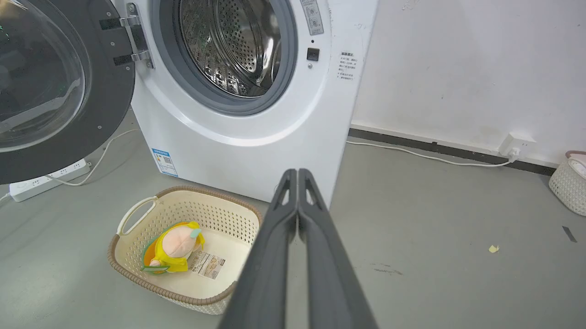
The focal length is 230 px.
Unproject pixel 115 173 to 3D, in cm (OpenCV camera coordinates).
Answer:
(-67.2, 4.5, 83.8)

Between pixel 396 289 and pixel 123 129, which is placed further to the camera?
pixel 123 129

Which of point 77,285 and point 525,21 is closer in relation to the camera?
point 77,285

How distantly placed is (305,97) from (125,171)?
78.3 centimetres

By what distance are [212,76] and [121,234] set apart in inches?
19.10

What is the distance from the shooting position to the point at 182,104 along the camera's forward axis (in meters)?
0.594

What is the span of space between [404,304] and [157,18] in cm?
86.9

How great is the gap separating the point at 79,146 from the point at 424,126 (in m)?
1.158

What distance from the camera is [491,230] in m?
0.698

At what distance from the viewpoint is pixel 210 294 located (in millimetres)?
523

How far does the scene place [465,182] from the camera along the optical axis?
867 mm

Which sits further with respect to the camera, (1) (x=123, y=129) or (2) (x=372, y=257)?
(1) (x=123, y=129)

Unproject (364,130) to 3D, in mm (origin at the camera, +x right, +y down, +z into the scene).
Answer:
(337, -145, 1047)

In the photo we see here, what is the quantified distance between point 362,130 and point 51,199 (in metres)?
1.228

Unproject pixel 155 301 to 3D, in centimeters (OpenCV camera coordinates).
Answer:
(-32.1, 33.0, 51.2)

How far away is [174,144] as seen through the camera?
0.674 m

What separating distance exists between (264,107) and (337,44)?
214 mm

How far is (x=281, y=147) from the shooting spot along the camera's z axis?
0.558 meters

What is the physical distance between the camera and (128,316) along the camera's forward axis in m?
0.485

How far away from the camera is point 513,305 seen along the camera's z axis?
524 millimetres

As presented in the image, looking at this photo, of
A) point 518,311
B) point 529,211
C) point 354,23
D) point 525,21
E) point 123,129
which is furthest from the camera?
point 123,129

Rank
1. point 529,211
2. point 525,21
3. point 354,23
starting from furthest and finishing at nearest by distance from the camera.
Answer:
point 529,211
point 525,21
point 354,23

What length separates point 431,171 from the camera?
91.3 cm
